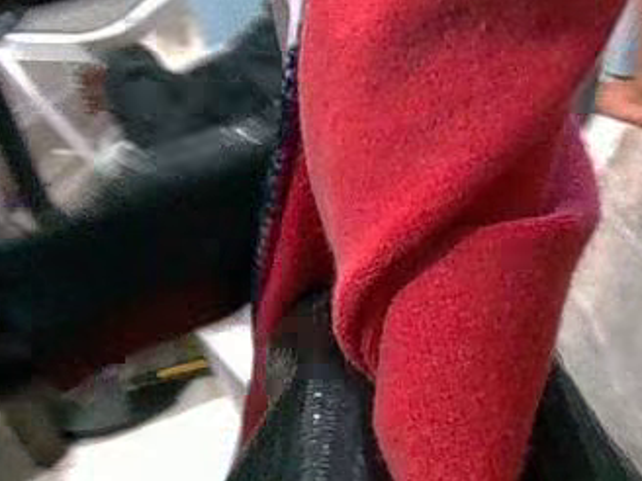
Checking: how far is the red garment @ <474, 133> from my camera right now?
Roughly 58 mm.
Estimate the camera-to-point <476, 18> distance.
Roughly 59 mm.
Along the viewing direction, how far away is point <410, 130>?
Roughly 60 mm.
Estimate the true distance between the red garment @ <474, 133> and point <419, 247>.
Roughly 9 mm.
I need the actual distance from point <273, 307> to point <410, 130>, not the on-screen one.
Roughly 35 mm.
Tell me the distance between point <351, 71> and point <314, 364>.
Roughly 26 mm.
